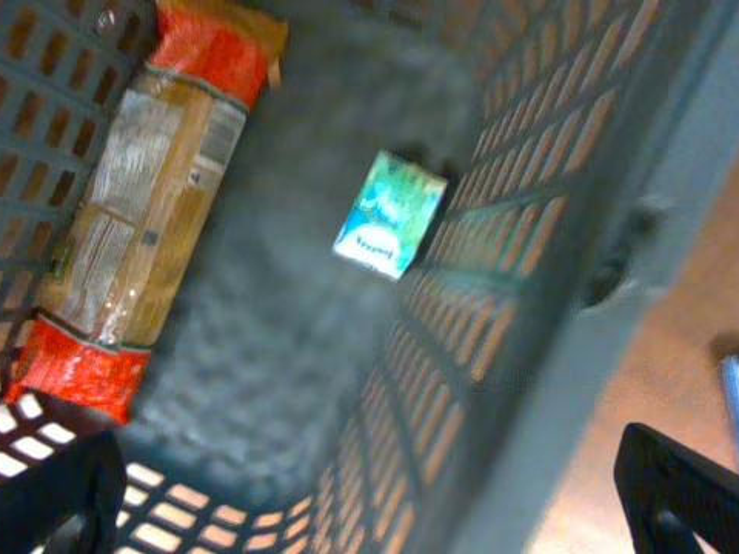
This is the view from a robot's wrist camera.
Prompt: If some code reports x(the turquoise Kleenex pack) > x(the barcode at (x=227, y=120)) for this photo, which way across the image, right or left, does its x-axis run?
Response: right

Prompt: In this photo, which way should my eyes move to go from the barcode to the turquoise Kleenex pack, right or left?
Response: right

